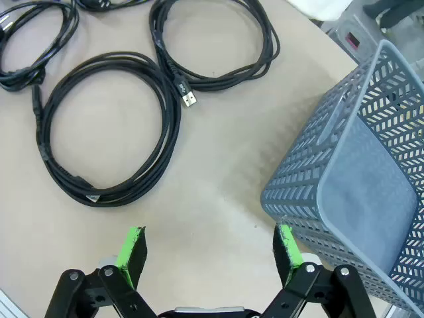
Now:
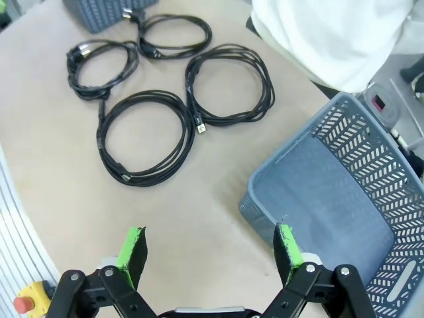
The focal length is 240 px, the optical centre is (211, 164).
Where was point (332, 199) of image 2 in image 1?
[361, 167]
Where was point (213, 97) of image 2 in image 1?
[195, 51]
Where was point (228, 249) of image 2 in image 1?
[257, 260]
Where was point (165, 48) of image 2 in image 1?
out of view
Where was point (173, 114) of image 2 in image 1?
[143, 85]
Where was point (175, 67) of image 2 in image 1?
[131, 16]
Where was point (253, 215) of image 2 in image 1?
[296, 222]
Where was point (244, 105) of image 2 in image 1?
[241, 57]
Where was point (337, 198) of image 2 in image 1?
[365, 165]
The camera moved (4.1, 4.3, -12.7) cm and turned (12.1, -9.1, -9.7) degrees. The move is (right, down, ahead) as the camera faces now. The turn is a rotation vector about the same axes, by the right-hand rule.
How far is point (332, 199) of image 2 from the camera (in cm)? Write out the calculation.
In image 1: (361, 167)
Lens distortion: too large to triangulate
Estimated depth ≈ 37.7 cm
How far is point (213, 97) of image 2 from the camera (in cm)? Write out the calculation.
In image 1: (195, 51)
Lens distortion: too large to triangulate
Estimated depth ≈ 42.5 cm
